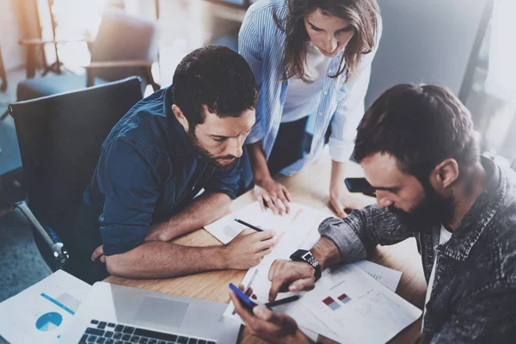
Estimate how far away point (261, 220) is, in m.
1.263
